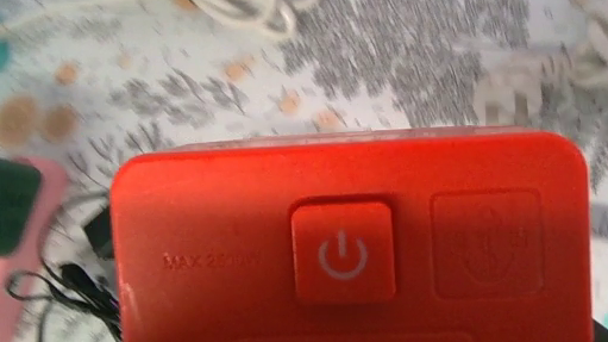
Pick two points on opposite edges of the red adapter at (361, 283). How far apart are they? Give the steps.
Actual size: about 6.1 cm
Edge pixels: (119, 283), (588, 283)
Size in pixels = 588 - 119 = 469 px
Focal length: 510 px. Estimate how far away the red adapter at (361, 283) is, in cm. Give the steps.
Distance = focal length * actual size / size in pixels = 510 * 6.1 / 469 = 6.6 cm
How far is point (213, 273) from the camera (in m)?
0.066
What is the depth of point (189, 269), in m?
0.067
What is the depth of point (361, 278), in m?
0.064
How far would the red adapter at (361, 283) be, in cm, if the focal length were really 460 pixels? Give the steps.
Distance = focal length * actual size / size in pixels = 460 * 6.1 / 469 = 6.0 cm
